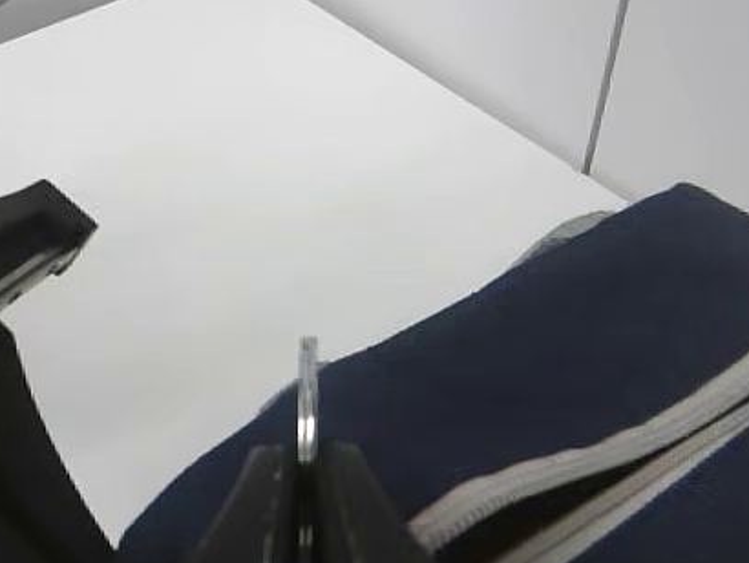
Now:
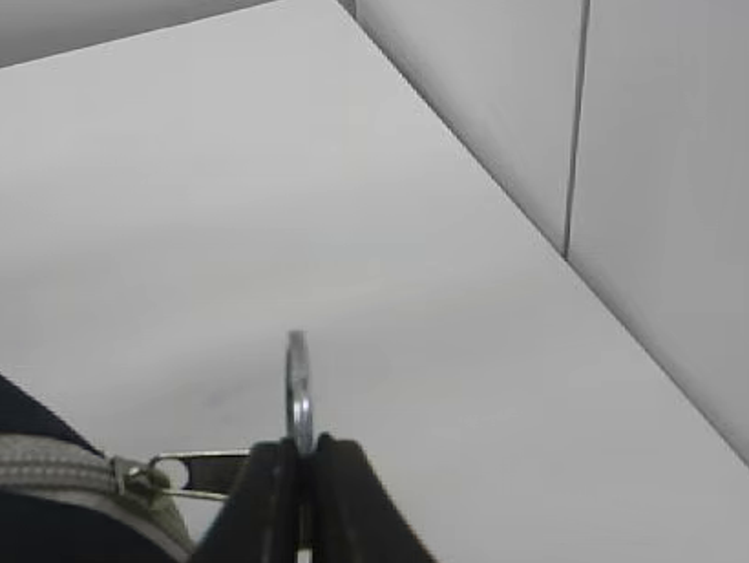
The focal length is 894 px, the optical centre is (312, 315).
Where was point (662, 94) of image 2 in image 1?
[715, 45]
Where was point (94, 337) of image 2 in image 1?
[248, 309]
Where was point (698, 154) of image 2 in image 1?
out of view
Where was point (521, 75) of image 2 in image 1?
[536, 33]
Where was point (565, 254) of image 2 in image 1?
[588, 175]
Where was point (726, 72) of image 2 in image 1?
out of view
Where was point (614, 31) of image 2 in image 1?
out of view
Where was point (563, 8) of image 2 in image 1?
out of view
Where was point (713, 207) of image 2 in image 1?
out of view
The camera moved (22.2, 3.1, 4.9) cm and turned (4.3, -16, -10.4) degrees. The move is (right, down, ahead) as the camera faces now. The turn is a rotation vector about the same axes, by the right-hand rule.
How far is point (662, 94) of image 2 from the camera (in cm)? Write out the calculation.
Match in image 1: (715, 45)
Lens distortion: small
Corrected for the turn = (715, 45) rotated by (-4.3, 16, 10.4) degrees = (1104, 186)
Shift in x = 1104 − 662 = 442 px
Pixels from centre = 1104 − 312 = 792 px
Depth = (focal length × move right − pixels from centre × move ahead) / shift = (894 × 22.2 − 792 × 4.9) / 442 = (19846.8 − 3880.8) / 442 = 15966 / 442 = 36.1 cm
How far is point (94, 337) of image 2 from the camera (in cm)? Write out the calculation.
Match in image 1: (248, 309)
Lens distortion: small
Corrected for the turn = (248, 309) rotated by (-4.3, 16, 10.4) degrees = (495, 388)
Shift in x = 495 − 94 = 401 px
Pixels from centre = 495 − 312 = 183 px
Depth = (focal length × move right − pixels from centre × move ahead) / shift = (894 × 22.2 − 183 × 4.9) / 401 = (19846.8 − 896.7) / 401 = 18950.1 / 401 = 47.3 cm
